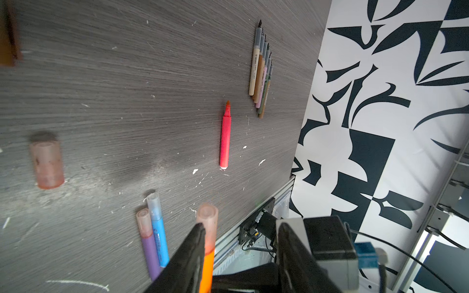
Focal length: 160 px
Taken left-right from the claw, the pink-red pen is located 24 mm to the left.
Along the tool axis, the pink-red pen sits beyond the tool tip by 202 mm.
